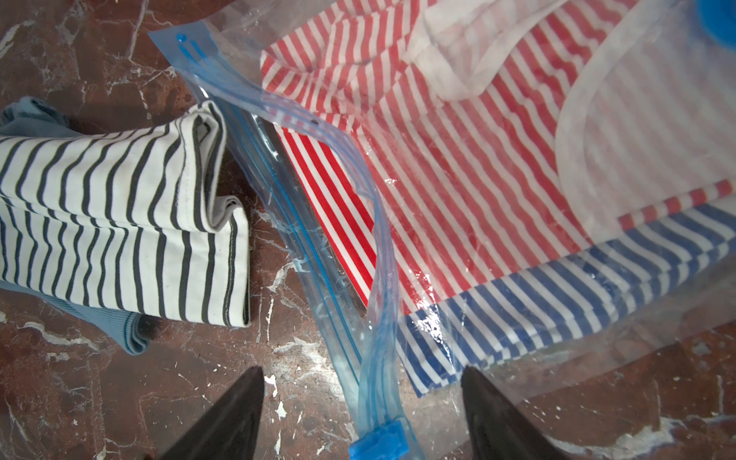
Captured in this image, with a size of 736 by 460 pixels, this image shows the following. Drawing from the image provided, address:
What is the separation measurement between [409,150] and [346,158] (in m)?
0.040

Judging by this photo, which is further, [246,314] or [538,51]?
[246,314]

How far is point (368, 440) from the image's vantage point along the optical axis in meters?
0.135

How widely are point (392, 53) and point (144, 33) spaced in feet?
0.820

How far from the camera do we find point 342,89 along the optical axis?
15.8 cm

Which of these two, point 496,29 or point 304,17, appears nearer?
point 496,29

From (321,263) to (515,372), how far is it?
149 mm

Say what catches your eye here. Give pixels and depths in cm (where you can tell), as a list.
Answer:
- blue-striped garment [577,294]: 13.7 cm
- blue valve cap [718,19]
- slider clip [377,442]: 13.5 cm
- blue zip strip [303,222]: 20.3 cm

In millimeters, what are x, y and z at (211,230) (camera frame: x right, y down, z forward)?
(-95, 0, 166)

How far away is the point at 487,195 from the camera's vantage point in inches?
5.96

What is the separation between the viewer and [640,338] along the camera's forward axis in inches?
5.97

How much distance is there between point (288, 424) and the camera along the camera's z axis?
0.210 metres

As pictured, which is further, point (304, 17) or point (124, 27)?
point (124, 27)

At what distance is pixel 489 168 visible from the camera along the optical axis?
0.151 metres

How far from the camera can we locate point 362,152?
0.163 meters

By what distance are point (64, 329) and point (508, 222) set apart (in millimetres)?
431

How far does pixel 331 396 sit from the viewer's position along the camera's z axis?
0.657ft

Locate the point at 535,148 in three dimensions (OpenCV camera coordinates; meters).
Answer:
(0.098, -0.043, 0.144)
